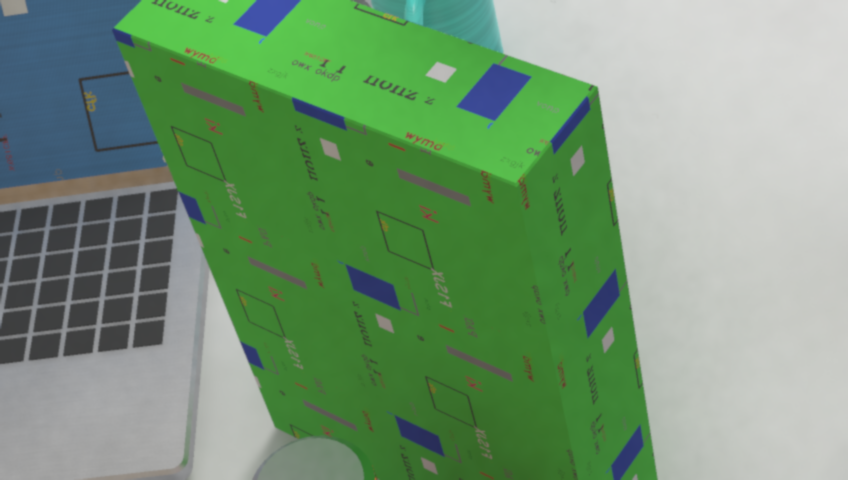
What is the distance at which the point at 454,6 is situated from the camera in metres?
1.028

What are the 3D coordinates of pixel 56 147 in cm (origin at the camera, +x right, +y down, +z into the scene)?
(-20.7, -5.2, 105.5)

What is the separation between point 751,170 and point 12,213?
41.4 cm

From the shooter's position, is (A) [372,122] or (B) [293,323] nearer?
(A) [372,122]

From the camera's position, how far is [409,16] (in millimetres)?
1002

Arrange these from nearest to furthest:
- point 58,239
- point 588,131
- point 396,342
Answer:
point 588,131 → point 396,342 → point 58,239

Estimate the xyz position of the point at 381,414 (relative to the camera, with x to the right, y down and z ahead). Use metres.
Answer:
(-0.019, 0.080, 0.855)

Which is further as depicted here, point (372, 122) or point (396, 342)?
point (396, 342)

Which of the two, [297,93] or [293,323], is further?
[293,323]

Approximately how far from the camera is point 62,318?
3.289ft

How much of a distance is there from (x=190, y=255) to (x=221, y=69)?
1.039 feet

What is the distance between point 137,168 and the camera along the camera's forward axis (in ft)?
3.463

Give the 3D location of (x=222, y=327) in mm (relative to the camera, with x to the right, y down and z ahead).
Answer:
(-107, 47, 995)

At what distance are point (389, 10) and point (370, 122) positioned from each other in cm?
36.4

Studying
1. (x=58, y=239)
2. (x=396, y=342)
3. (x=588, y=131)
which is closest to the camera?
(x=588, y=131)

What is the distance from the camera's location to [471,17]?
1041mm

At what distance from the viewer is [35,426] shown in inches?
37.73

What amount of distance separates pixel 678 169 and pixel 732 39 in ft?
0.339

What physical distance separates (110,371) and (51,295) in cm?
6.9

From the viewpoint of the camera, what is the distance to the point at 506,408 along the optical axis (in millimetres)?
775

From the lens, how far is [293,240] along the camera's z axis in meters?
0.780

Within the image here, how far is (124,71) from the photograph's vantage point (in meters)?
1.036

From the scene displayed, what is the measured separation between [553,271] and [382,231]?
0.243 feet
